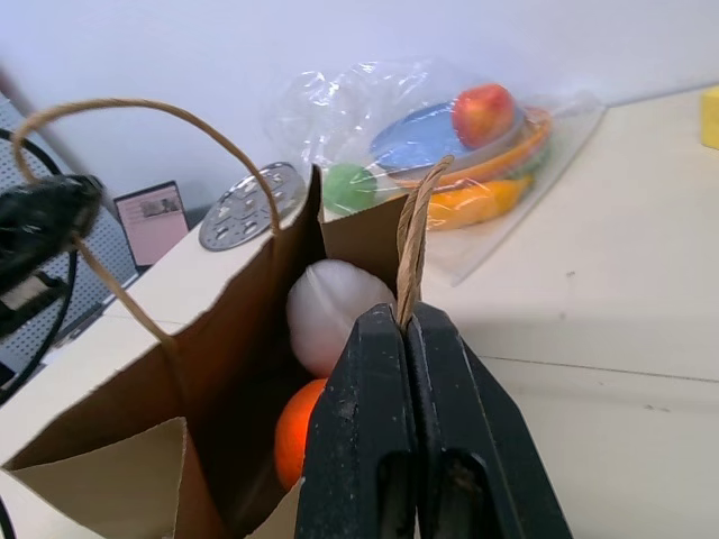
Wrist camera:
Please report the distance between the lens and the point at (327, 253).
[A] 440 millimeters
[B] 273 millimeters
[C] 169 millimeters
[B] 273 millimeters
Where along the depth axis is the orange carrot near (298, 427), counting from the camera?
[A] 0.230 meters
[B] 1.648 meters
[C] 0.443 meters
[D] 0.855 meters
[A] 0.230 meters
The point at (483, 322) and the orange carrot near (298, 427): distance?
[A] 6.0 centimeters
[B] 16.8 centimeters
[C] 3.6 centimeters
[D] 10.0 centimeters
[B] 16.8 centimeters
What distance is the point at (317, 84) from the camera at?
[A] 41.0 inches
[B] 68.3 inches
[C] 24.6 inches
[C] 24.6 inches
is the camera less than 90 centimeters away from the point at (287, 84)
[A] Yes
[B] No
[A] Yes
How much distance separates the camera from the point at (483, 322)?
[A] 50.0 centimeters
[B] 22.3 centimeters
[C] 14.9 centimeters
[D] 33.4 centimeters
[D] 33.4 centimeters
